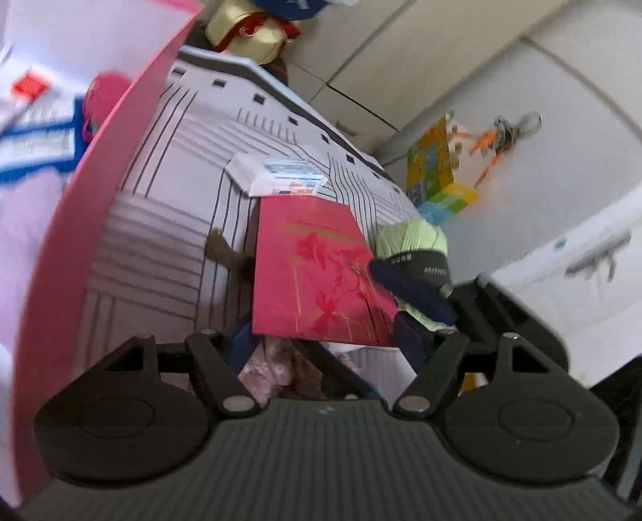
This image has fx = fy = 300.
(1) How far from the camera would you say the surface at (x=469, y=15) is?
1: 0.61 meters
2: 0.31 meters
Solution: 1
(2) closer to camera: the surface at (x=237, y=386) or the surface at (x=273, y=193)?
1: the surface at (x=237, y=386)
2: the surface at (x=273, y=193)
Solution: 1
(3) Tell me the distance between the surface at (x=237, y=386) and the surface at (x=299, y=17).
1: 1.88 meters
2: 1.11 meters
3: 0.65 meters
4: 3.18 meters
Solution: 3
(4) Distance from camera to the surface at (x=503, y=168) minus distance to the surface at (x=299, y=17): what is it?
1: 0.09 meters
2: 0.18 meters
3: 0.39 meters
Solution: 2
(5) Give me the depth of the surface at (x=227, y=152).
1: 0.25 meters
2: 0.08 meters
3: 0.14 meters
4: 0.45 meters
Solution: 1
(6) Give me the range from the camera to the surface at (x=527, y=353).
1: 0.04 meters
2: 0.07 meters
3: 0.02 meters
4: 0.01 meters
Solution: 2
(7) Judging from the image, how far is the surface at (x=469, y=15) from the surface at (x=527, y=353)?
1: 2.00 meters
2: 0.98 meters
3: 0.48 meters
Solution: 2
